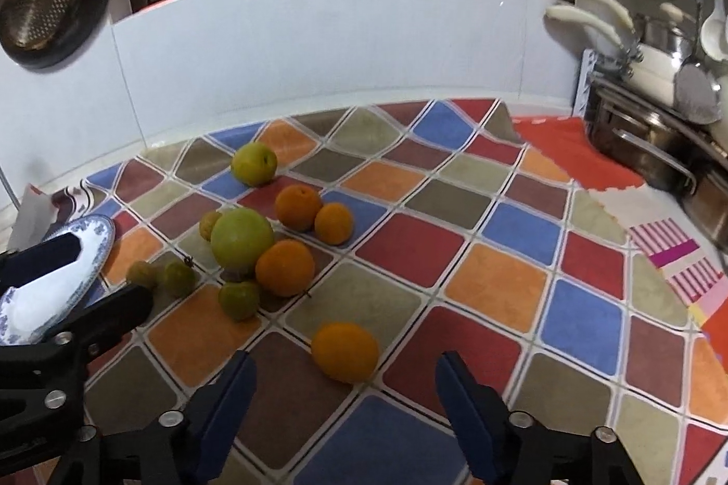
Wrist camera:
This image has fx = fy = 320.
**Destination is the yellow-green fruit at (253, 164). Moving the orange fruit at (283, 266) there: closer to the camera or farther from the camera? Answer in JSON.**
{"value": "farther"}

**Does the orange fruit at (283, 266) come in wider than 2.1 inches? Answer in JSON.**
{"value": false}

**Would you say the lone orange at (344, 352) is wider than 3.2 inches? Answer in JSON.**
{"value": false}

